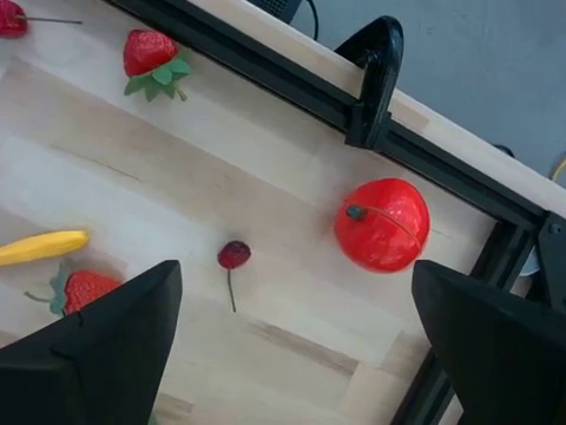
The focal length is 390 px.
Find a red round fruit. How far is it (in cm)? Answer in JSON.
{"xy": [382, 224], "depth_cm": 22.3}
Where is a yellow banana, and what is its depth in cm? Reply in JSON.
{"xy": [52, 243], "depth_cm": 23.3}
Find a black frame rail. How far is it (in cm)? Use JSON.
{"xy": [531, 228], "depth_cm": 27.0}
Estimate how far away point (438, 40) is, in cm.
112.2
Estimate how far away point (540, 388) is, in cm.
6.7
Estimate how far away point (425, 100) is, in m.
1.14
